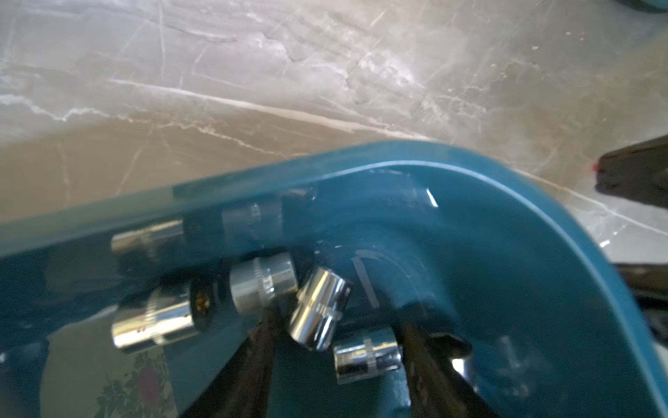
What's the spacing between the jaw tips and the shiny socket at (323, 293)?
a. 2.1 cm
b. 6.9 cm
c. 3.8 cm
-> a
